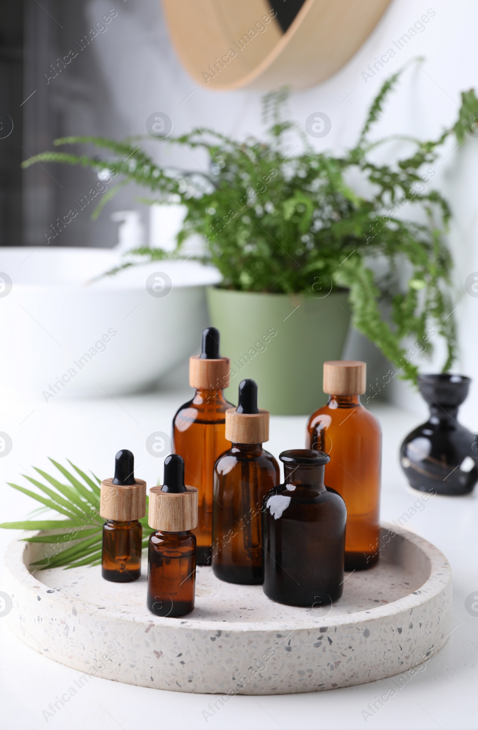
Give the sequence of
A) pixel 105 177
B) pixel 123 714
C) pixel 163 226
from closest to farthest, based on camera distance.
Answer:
1. pixel 123 714
2. pixel 105 177
3. pixel 163 226

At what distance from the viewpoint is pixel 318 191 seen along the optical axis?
107 cm

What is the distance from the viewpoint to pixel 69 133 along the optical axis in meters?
2.56

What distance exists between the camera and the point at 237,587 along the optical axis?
0.47m

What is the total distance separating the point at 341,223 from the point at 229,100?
827 mm

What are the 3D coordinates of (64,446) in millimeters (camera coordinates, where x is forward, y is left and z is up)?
(902, 225, -105)

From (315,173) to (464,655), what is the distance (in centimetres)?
77

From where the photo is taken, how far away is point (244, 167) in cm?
105

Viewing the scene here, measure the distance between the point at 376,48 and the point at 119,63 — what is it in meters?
1.34

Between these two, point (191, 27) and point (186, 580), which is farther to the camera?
point (191, 27)

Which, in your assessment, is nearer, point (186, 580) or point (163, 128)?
point (186, 580)

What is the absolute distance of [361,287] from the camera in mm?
950

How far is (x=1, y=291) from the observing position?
1065mm

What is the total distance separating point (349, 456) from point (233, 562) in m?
0.11

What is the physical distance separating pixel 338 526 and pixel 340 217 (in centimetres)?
75

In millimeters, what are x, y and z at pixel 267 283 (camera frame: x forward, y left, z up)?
(1053, -43, 122)

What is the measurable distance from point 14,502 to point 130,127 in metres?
1.73

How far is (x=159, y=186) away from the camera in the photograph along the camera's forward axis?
1.04 meters

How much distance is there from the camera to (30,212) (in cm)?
258

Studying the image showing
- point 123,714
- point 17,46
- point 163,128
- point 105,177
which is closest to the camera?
point 123,714

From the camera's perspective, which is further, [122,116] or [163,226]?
[122,116]

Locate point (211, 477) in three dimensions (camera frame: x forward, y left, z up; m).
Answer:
(0.51, 0.02, -0.08)

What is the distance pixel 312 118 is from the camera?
1.34 m
